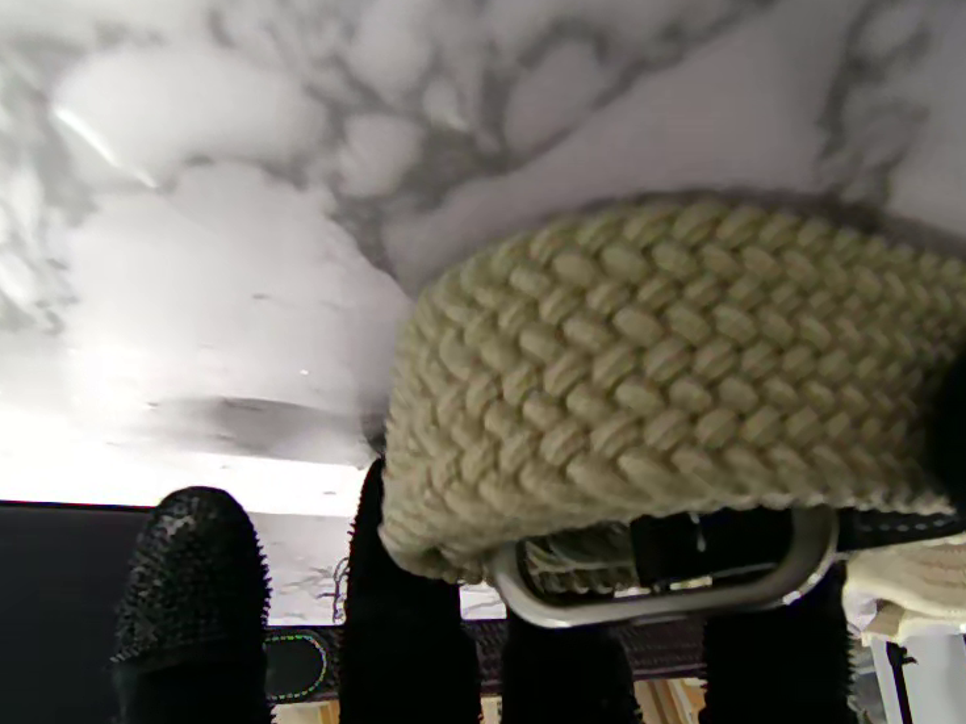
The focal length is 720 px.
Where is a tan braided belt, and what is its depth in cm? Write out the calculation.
Pixel: (676, 358)
Opposite edges: (686, 202), (731, 507)
Size in the image = √((731 − 686)² + (507 − 202)²) = 308 px
Physical size ≈ 3.2 cm
Distance = focal length × physical size ÷ size in the image = 720 × 3.2 ÷ 308 = 7.5 cm
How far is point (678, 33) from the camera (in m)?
0.060
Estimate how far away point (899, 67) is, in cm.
6.6
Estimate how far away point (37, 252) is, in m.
0.077
